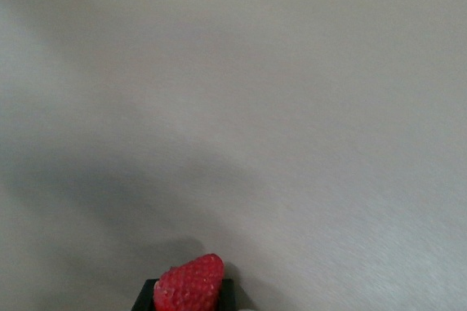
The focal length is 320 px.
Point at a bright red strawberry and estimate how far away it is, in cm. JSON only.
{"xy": [189, 295], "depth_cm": 13.2}
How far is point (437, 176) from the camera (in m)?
0.145
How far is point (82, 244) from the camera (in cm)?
17.1
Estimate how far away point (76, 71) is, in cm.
18.4
